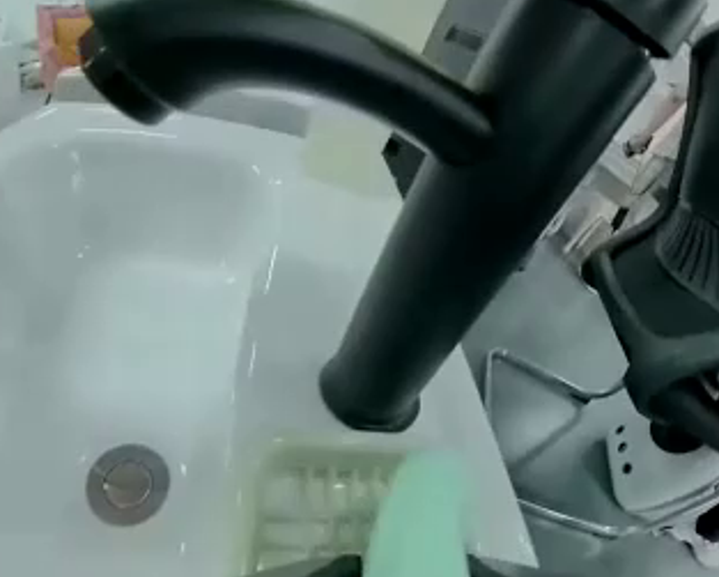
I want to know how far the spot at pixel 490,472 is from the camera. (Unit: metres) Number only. 0.133
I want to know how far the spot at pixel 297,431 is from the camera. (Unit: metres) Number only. 0.136
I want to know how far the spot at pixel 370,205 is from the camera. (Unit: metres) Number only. 0.322
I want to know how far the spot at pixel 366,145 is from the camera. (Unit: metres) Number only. 0.336
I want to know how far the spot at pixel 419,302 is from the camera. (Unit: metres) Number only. 0.107
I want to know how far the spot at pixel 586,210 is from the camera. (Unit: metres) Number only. 2.098
